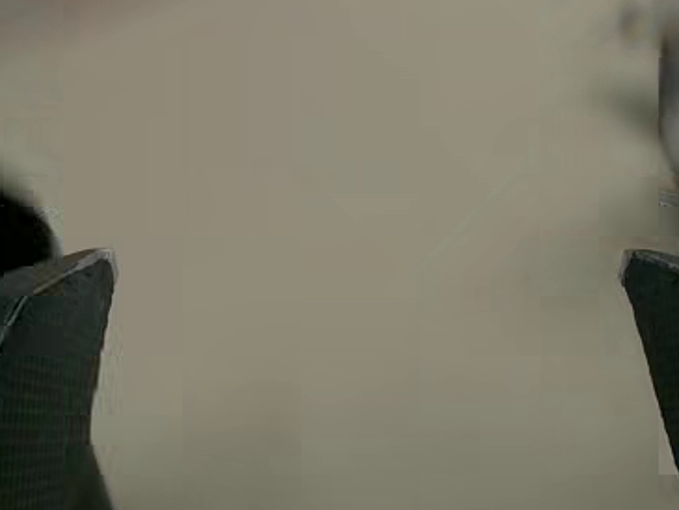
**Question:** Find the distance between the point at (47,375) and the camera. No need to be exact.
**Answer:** roughly 8 centimeters

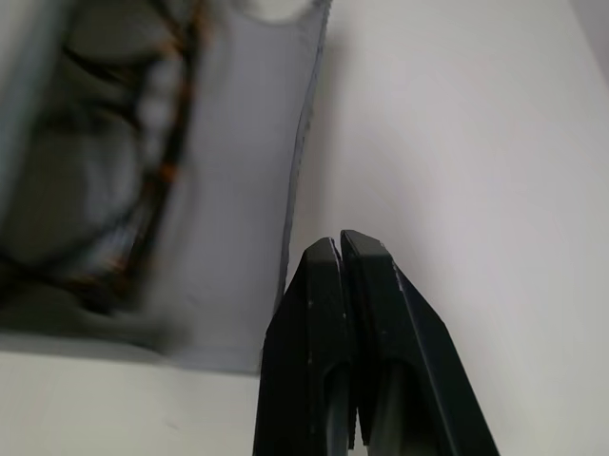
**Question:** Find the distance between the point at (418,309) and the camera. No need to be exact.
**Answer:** roughly 7 centimeters

